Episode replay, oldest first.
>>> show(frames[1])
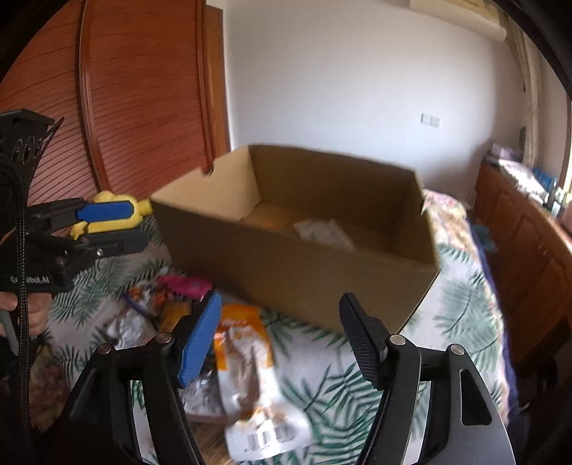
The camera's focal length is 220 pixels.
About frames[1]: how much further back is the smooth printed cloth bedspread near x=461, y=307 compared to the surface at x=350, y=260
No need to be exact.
Roughly 7 centimeters
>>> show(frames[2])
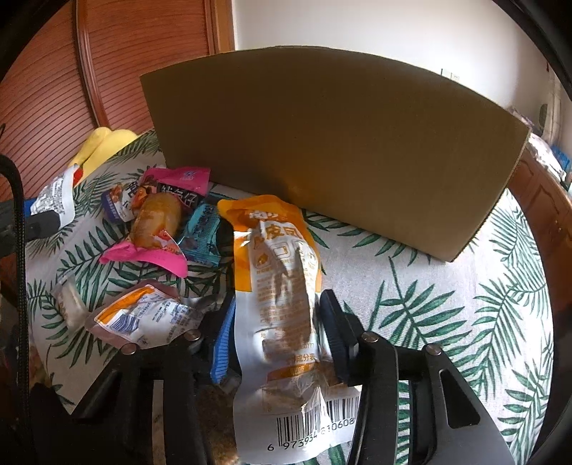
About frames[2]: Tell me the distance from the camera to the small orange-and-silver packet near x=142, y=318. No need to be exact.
Roughly 10 centimeters
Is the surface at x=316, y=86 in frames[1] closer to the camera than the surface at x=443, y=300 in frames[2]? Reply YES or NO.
NO
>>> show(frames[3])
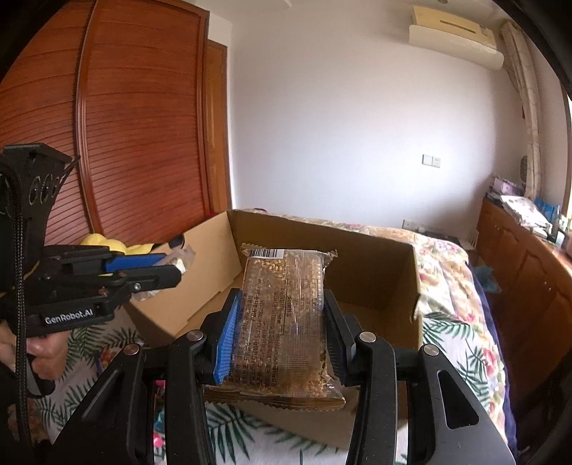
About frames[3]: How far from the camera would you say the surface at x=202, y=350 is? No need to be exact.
Roughly 7 centimeters
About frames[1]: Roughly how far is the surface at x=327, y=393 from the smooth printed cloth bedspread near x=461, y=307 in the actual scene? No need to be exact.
Roughly 22 centimeters
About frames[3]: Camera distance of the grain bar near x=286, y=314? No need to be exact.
Roughly 10 centimeters
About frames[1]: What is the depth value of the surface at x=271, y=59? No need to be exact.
Roughly 153 centimeters
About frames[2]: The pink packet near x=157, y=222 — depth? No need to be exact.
Roughly 13 centimeters
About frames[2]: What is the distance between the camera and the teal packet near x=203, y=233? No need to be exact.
Roughly 15 centimeters
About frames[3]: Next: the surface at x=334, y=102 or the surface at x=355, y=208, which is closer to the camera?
The surface at x=334, y=102
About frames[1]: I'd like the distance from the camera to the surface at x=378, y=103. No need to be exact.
Roughly 145 centimeters
